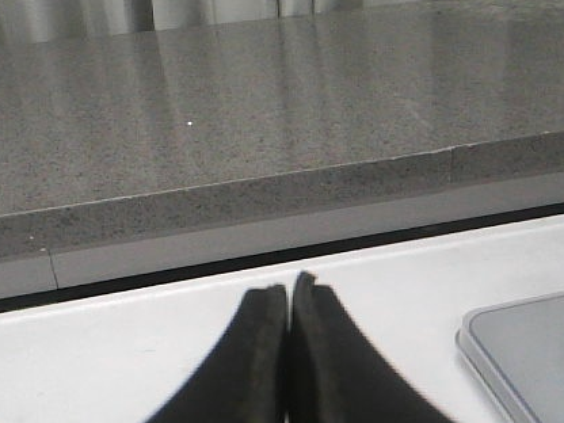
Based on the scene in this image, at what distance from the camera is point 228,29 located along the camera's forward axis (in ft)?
3.577

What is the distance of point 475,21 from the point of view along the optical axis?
3.349 feet

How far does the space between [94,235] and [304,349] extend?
513mm

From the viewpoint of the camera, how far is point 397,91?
2.486 feet

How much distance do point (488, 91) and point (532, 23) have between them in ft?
1.042

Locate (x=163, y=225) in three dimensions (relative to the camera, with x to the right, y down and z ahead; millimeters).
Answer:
(-105, 12, 593)

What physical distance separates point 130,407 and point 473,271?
1.037 ft

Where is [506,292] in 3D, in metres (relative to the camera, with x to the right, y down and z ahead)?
(0.192, 0.069, 0.575)

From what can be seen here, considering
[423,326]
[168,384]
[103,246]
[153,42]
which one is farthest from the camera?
[153,42]

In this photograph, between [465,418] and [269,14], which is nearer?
[465,418]

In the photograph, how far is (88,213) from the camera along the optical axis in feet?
1.880

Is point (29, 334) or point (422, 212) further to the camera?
point (422, 212)

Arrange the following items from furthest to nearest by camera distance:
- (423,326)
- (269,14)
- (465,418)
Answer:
1. (269,14)
2. (423,326)
3. (465,418)

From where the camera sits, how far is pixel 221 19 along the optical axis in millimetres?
1132

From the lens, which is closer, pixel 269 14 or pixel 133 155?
pixel 133 155

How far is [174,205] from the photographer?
23.05 inches

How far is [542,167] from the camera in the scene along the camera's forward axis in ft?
2.120

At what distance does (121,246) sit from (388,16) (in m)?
0.684

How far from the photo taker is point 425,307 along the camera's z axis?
1.853 ft

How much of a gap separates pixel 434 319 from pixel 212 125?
1.017 ft

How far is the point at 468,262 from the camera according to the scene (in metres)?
0.617

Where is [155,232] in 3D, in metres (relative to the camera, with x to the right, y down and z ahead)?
(-0.113, 0.019, 0.598)

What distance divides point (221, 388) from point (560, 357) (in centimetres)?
42.4
